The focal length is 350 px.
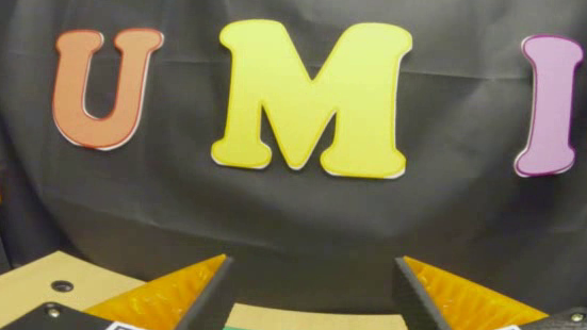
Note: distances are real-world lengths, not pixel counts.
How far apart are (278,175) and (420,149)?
9.99 inches

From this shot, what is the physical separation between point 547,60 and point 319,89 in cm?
44.8

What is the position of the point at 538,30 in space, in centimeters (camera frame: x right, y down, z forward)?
(48.7, -28.2, 49.5)

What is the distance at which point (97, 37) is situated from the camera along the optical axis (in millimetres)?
623

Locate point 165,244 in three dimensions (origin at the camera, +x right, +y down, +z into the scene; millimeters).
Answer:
(-264, 194, 659)

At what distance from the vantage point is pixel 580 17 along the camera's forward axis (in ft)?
1.528

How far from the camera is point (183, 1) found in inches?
23.67

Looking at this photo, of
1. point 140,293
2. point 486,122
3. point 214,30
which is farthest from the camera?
point 214,30

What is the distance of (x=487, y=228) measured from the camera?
0.563 m

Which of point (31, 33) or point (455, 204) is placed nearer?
point (455, 204)

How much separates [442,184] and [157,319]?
55.6 cm

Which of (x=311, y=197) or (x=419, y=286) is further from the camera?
(x=311, y=197)

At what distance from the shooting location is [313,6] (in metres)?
0.563

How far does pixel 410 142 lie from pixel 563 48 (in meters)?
0.386

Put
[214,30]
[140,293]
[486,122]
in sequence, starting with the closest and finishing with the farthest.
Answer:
[140,293] → [486,122] → [214,30]

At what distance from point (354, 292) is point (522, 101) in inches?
20.50

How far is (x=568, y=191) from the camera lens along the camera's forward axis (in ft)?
1.709

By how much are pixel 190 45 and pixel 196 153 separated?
240 millimetres

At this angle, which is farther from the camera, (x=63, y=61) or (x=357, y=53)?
(x=63, y=61)

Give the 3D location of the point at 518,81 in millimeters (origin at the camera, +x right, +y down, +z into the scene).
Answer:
(412, -158, 508)

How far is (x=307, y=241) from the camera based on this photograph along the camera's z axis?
613 millimetres

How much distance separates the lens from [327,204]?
0.599 meters

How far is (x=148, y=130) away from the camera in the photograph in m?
0.633
